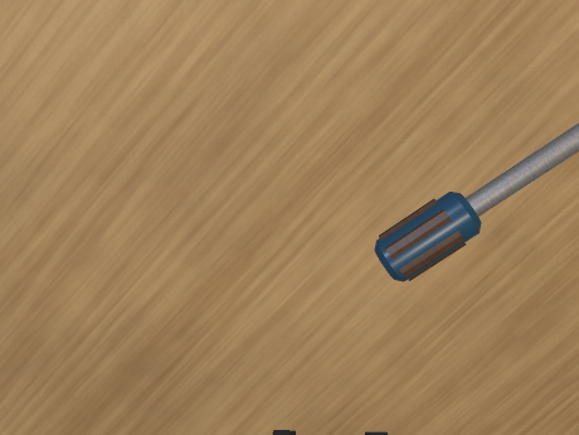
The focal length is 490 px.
Q: What's the distance from my viewpoint to the screwdriver at 461,214? Tell me briefly.
A: Around 194mm.
Q: Checking: how far is the spot at pixel 463,28 from my camera right now? Tell me briefly.
A: It's roughly 195mm from the lens.
Q: Could you work out the distance between the spot at pixel 84,15 and the screwdriver at 461,214? Tell me briefly.
A: Roughly 171mm.
Q: Estimate the distance that separates the spot at pixel 208,1 and the spot at pixel 126,288. Tell me briefly.
A: About 131mm.
